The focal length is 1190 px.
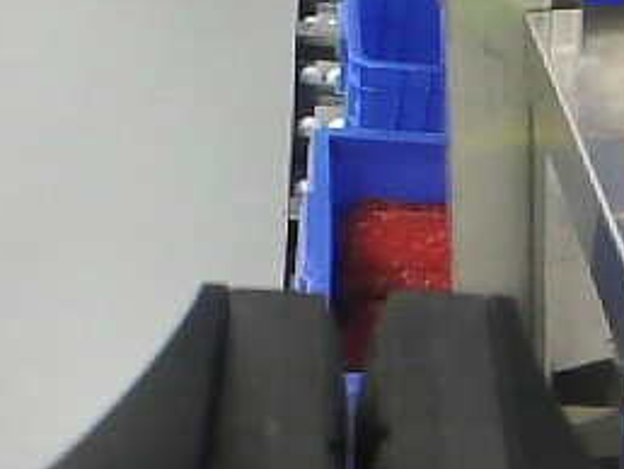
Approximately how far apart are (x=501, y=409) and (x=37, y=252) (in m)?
1.764

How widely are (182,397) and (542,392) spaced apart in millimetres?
31

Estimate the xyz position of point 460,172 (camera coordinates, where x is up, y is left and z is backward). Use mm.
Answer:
(30, -72, -574)

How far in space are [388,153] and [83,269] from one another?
2.783 ft

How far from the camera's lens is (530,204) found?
1.915 feet

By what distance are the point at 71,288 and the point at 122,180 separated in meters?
0.299

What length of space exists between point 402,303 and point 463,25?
0.445m

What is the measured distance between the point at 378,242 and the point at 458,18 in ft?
1.596

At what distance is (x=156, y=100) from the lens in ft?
7.288

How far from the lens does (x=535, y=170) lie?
56.5cm

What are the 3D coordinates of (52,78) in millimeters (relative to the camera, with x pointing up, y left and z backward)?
(305, 509, -2323)

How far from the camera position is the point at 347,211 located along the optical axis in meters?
1.035

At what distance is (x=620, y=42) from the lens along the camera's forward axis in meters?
0.501

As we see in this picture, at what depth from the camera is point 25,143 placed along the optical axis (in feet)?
6.890

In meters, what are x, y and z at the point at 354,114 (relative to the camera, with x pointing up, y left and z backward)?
(0.121, -0.043, -1.205)

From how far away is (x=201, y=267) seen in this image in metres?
1.761

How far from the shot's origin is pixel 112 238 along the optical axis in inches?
72.11

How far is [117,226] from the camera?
6.094 feet
